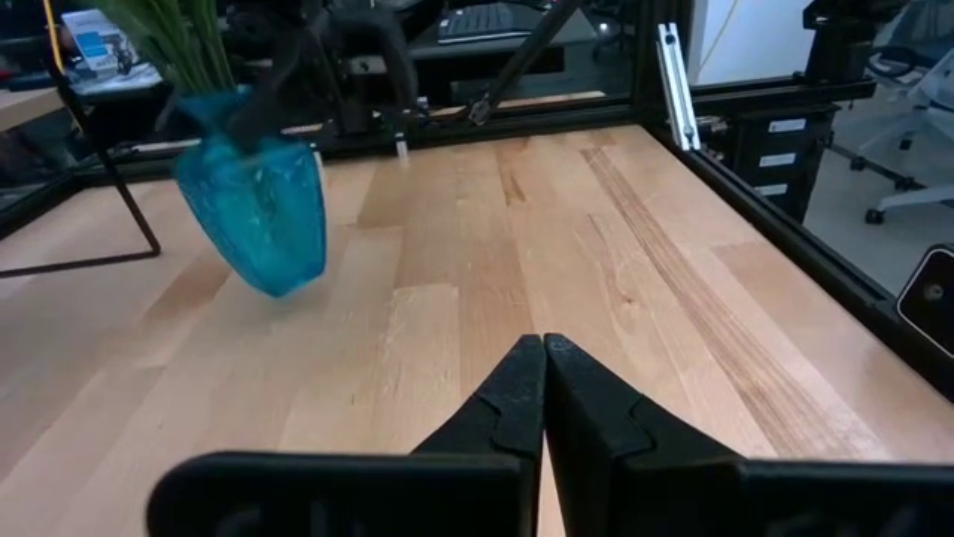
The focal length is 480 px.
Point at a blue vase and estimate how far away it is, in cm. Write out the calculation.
Location: (254, 193)
Endpoints: (200, 97), (311, 278)
Size in the image = √((311 - 200)² + (278 - 97)²) = 212 px
Physical size ≈ 13.0 cm
Depth = focal length × physical size / size in the image = 480 × 13.0 / 212 = 29.4 cm
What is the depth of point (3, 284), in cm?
42.4
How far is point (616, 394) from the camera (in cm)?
7.4
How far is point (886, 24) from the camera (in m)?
0.571
